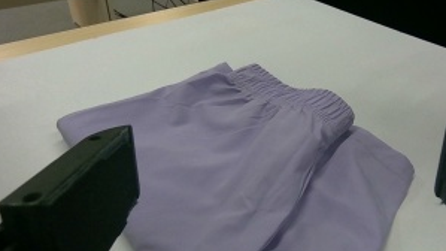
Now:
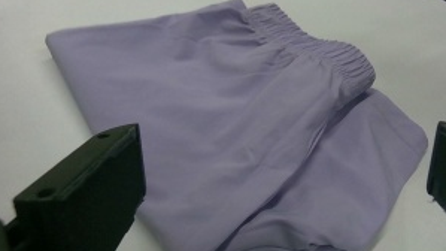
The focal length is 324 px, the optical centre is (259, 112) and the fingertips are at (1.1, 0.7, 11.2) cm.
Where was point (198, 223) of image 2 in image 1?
out of view
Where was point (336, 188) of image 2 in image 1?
[331, 223]
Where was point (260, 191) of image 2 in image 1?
[260, 235]
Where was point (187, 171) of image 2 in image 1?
[191, 225]
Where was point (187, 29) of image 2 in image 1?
[180, 97]
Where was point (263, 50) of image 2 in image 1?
[250, 106]
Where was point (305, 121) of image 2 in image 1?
[293, 165]
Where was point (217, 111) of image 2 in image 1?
[214, 167]
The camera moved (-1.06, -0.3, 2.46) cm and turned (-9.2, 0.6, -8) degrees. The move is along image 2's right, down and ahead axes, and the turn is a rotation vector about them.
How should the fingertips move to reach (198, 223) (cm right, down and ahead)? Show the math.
Same point in image 1: out of view, so can't triangulate
Depth ≈ 16.4 cm
Right of the camera = (x - centre x) · depth / focal length = (198 - 259) · 16.4 / 324 = -3.1 cm
Down from the camera = (y - centre y) · depth / focal length = (223 - 112) · 16.4 / 324 = 5.6 cm
Offset = (right, down, depth) - fingertips = (-3.1, 5.6, 16.4) - (1.1, 0.7, 11.2) = (-4.2, 4.9, 5.2) cm
If I closed now, would that point be between the fingertips? no
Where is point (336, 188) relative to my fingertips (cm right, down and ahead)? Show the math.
Same point in image 1: (331, 223)
Lens distortion: small
Without the rotation = (331, 223) rotated by (9.2, -0.6, 8) degrees = (313, 176)
Parallax in x = 313 - 336 = -23 px
Pixels from centre = 313 - 259 = 54 px
Depth = (focal length · move right - pixels from centre · move ahead) / parallax = (324 · (-1.06) - 54 · 2.46) / (-23) = (-343.44 - 132.84) / (-23) = -476.28 / (-23) = 20.7 cm
Right of the camera = (x - centre x) · depth / focal length = (336 - 259) · 20.7 / 324 = 4.9 cm
Down from the camera = (y - centre y) · depth / focal length = (188 - 112) · 20.7 / 324 = 4.9 cm
Offset = (right, down, depth) - fingertips = (4.9, 4.9, 20.7) - (1.1, 0.7, 11.2) = (3.8, 4.2, 9.5) cm
If I closed now, would that point be between the fingertips? no
